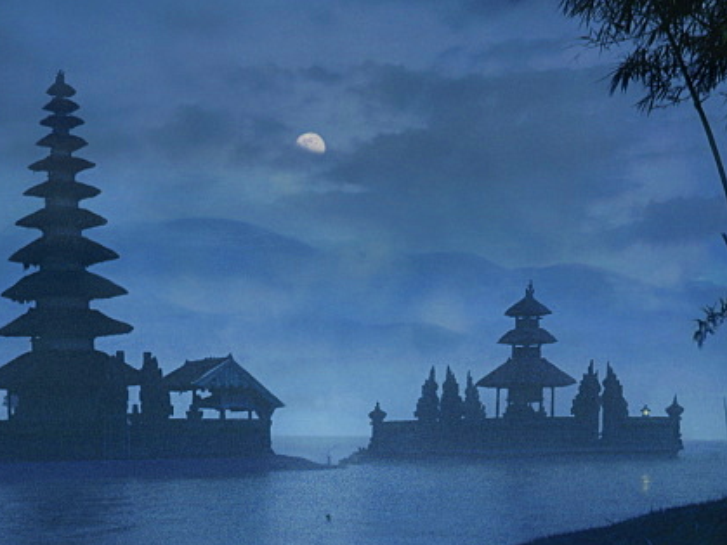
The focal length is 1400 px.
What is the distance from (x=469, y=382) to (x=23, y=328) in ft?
92.3

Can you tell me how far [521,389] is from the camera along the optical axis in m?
68.4

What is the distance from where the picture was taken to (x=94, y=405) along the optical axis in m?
47.8

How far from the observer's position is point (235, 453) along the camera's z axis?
51.4 metres

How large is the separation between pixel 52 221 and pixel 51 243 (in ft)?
3.44

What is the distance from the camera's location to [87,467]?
45.4 metres

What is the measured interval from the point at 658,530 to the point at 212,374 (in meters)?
39.4

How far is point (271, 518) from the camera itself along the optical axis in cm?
2813

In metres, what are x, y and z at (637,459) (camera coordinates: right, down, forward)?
(13.79, 9.37, 71.60)

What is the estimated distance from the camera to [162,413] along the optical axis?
161 feet

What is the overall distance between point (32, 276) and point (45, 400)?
4.68m

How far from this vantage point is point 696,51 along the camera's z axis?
11412 millimetres

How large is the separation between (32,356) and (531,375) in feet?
87.3

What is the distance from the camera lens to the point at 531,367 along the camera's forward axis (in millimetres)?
67164

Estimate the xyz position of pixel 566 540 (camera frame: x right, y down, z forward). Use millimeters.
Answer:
(1841, 2434, 12945)

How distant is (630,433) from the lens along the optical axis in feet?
233

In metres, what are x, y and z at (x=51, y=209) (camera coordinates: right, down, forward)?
(-11.20, -2.27, 49.76)

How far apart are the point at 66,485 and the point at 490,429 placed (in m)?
30.2
